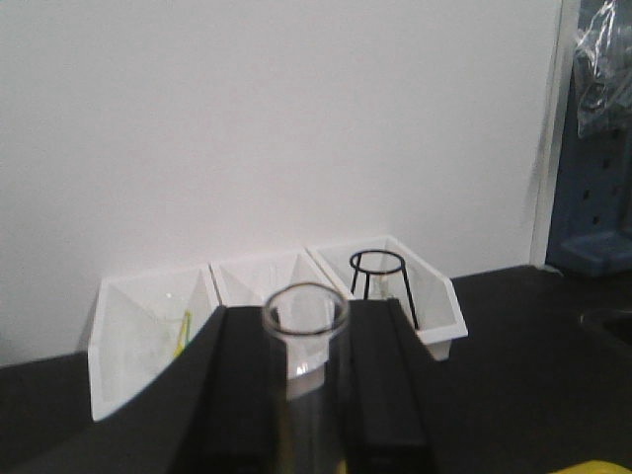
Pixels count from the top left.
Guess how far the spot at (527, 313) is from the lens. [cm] Roughly 80.9 centimeters.
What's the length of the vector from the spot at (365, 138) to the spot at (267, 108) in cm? Roughly 17.0 centimeters.
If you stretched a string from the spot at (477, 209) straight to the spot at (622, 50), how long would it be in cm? Roughly 34.2 centimeters.
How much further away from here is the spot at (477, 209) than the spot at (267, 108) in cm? Roughly 18.1 centimeters.
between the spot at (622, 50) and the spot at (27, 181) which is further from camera The spot at (622, 50).
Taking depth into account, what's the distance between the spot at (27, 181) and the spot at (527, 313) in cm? Roughly 77.8 centimeters.
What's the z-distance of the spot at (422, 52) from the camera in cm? Roughly 76.7 centimeters.
